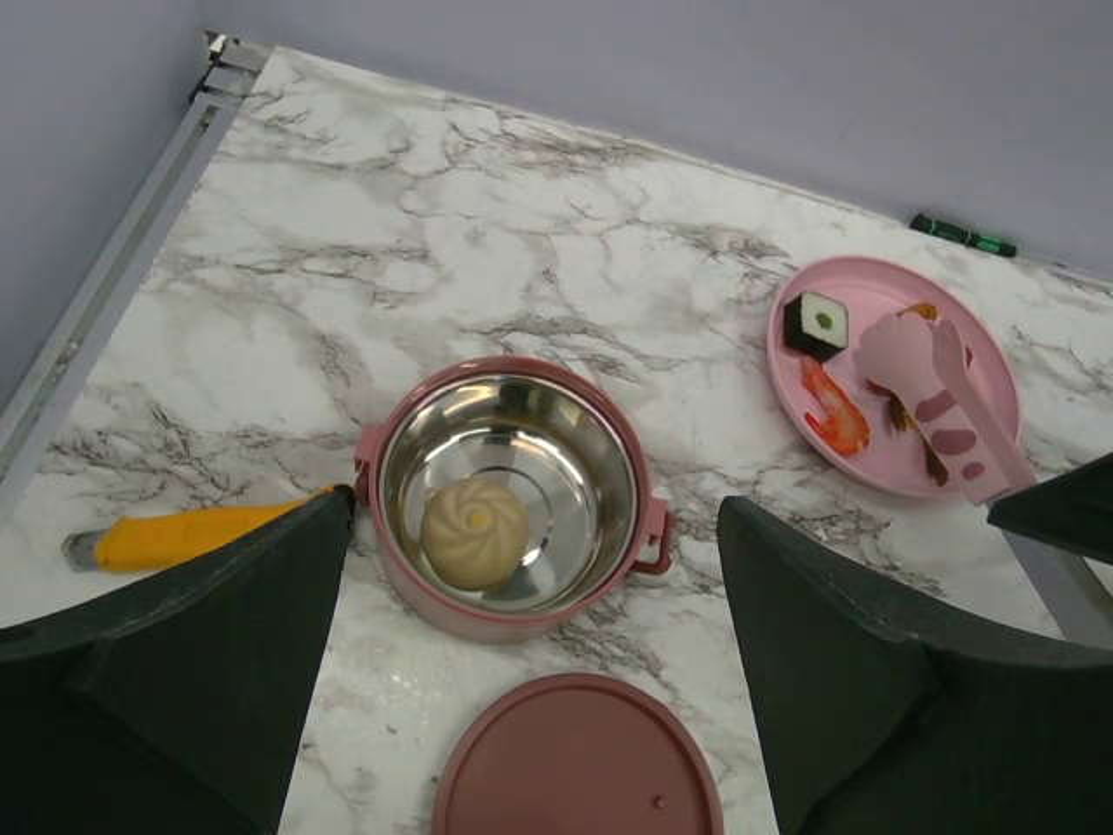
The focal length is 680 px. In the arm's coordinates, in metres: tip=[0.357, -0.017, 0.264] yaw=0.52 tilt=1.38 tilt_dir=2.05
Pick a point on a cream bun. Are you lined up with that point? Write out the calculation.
Cream bun: at (473, 531)
Where the gripper would land, going straight down: (452, 678)
Error right in the picture: about 0.003 m
Error up in the picture: about 0.067 m
Picture right, in the arm's axes = (cos(yaw), sin(yaw)) = (cos(0.52), sin(0.52)) = (0.868, 0.497)
Picture up, in the arm's axes = (-sin(yaw), cos(yaw)) = (-0.497, 0.868)
Move = error right * picture right + error up * picture up = 0.003 * (0.868, 0.497) + 0.067 * (-0.497, 0.868) = (-0.031, 0.060) m
New position = tip + move = (0.357, -0.017) + (-0.031, 0.060) = (0.326, 0.043) m
Distance to move = sqrt((-0.031)^2 + 0.060^2) = 0.068 m
Lined up (within 0.02 m)? 0.068 >= 0.02, so no
